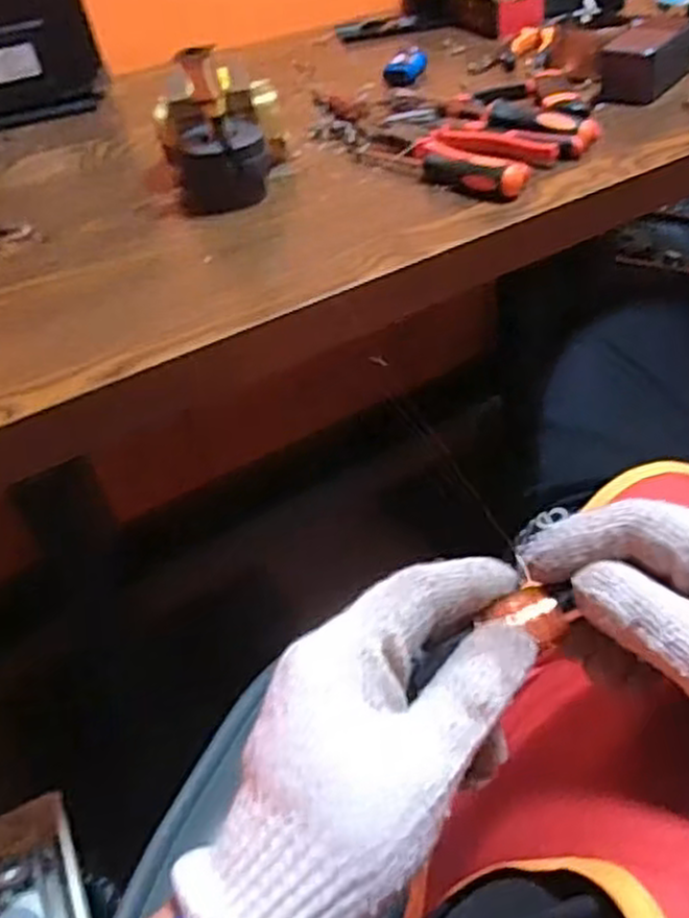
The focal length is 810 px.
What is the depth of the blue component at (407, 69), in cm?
89.7
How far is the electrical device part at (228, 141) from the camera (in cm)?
66.2
